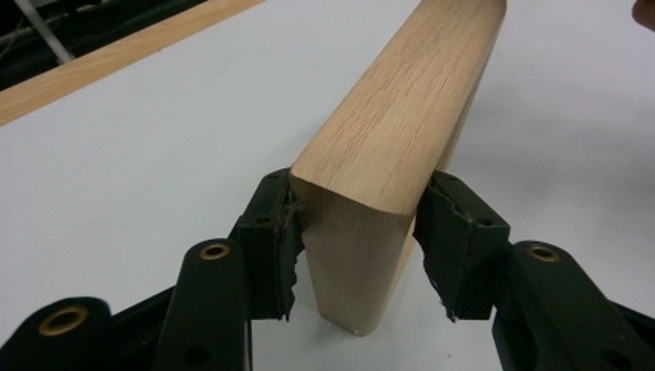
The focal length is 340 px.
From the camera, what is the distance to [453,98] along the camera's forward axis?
0.088 meters

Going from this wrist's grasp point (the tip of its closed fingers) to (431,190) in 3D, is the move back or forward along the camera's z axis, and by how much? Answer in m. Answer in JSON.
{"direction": "back", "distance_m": 0.030}

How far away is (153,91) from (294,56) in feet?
0.433

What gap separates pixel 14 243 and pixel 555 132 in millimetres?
379

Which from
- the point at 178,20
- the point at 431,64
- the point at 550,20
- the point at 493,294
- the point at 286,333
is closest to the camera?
the point at 493,294

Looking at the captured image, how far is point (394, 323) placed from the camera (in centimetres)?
17.3

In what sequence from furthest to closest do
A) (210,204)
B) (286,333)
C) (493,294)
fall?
(210,204) > (286,333) > (493,294)

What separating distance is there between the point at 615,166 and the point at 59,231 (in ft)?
1.227

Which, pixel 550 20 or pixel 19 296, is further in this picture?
pixel 550 20

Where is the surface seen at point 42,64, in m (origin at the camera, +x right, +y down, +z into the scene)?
(-1.242, -0.530, 1.449)

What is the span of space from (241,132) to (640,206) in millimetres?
274

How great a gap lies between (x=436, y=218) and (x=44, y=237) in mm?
250

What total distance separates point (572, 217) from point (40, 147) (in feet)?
1.267

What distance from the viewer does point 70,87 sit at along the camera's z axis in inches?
13.51

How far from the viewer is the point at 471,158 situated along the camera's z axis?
0.236m

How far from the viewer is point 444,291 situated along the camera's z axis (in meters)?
0.076

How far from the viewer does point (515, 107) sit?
0.265 metres

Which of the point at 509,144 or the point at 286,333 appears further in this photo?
the point at 509,144

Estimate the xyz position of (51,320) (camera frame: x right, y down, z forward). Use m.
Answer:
(-0.043, 0.021, 0.052)

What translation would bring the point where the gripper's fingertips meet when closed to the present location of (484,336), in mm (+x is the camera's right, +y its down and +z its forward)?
(69, 74, 56)

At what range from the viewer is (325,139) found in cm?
7.9

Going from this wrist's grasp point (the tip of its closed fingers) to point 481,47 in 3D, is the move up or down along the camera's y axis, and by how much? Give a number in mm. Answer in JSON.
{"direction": "up", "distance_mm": 44}

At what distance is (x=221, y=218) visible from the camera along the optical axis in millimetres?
217

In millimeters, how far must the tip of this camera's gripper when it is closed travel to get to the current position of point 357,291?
33

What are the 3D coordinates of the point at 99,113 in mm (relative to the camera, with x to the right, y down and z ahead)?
(-195, -62, 285)

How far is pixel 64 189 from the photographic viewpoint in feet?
0.780

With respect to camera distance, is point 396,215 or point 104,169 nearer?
point 396,215
